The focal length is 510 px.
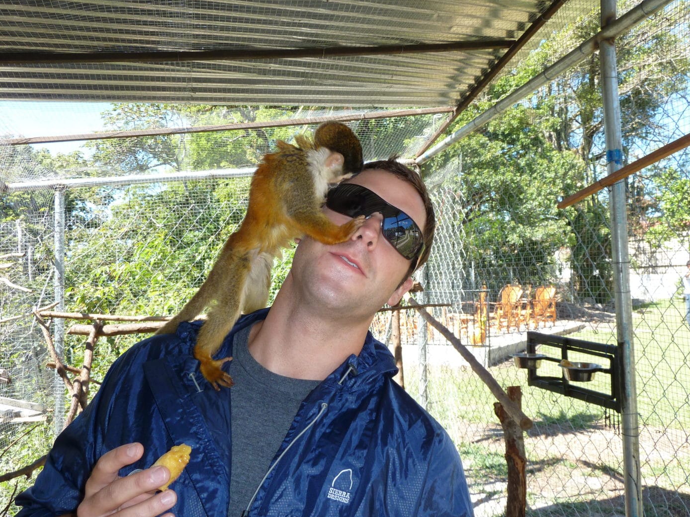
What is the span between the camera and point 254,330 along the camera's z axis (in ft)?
5.49

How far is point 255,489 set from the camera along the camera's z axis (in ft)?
3.86

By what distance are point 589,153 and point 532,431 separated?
245cm

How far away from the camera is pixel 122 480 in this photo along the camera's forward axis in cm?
86

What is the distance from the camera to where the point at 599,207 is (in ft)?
8.53

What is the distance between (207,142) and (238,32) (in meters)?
1.19

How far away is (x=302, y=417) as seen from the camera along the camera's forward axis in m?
1.20

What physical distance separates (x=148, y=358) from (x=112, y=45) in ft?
6.73

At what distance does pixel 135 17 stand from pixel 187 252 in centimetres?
227

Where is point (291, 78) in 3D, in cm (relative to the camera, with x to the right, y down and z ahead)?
(-34, -114, 321)

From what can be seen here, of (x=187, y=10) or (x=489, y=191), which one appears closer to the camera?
(x=187, y=10)

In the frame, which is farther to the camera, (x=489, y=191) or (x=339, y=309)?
(x=489, y=191)

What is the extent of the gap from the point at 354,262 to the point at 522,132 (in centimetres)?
576

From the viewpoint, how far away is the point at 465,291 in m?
3.43

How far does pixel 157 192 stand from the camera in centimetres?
431

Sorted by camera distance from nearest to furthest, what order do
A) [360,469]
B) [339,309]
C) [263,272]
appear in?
[360,469] < [339,309] < [263,272]

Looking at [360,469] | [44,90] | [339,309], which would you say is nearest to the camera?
[360,469]

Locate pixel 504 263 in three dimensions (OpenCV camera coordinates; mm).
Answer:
(1023, 32, 3271)

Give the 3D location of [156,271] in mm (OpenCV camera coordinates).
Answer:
(-1642, 116, 4411)

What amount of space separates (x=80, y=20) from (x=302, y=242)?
1.75m

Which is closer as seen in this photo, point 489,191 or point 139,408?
point 139,408

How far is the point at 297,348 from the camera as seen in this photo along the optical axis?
4.82ft

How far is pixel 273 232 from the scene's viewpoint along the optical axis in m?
2.34
